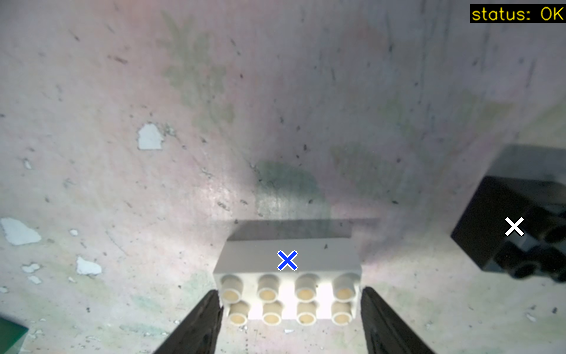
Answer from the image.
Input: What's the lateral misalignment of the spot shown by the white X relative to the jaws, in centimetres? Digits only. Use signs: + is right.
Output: 8.2
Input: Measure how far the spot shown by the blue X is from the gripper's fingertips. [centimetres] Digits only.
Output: 1.9
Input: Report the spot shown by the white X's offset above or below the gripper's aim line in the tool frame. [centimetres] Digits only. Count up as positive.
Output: 4.3
